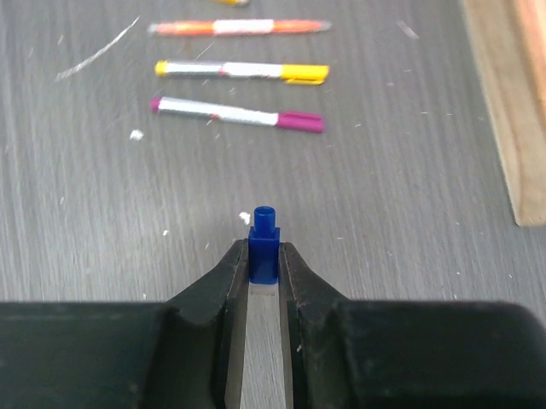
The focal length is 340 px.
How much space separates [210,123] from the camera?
27.2 centimetres

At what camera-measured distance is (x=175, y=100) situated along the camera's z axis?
0.26m

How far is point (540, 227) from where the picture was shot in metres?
0.33

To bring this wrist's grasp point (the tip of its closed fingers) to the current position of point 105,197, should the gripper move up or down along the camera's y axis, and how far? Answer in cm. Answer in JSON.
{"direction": "up", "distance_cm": 2.6}

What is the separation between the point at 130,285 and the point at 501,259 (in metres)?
0.33

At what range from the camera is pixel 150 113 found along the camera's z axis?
263 mm

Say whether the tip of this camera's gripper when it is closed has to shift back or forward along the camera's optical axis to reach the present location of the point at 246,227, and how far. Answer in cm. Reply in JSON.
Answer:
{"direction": "forward", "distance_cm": 12.0}

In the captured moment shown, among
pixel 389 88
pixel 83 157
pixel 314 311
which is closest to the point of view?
pixel 314 311

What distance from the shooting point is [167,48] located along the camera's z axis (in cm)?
27.0

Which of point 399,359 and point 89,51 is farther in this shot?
point 89,51

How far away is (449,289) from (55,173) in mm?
341

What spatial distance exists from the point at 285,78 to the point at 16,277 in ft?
0.84

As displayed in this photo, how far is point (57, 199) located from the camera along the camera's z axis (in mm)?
243

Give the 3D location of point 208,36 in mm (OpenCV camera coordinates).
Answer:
(-50, -144, 278)

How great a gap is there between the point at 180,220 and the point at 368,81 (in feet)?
0.68

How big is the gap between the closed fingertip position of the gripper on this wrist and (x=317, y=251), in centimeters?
13.8

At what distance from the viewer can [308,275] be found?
0.330ft

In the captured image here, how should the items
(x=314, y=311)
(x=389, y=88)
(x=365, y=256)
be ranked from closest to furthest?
1. (x=314, y=311)
2. (x=365, y=256)
3. (x=389, y=88)

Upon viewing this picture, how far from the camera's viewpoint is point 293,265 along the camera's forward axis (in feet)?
0.37

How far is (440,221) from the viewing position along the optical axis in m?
0.31

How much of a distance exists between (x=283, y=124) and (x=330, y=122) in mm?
46

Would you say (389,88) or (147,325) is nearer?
(147,325)

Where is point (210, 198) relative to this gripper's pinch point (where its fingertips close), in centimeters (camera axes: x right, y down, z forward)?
(-4.4, -2.6, 11.6)

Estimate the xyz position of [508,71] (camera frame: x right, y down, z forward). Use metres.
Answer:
(0.221, -0.126, 0.305)

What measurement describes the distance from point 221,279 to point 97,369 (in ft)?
0.22

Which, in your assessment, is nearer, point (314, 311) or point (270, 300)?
point (314, 311)

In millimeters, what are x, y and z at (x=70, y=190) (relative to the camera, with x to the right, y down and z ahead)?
(-146, -13, 246)
